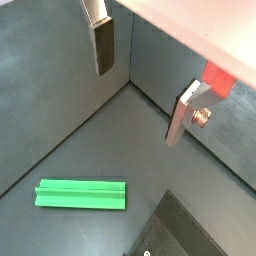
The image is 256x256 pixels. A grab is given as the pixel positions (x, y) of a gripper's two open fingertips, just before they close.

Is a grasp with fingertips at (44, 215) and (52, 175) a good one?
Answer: No

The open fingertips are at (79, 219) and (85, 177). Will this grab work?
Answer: Yes

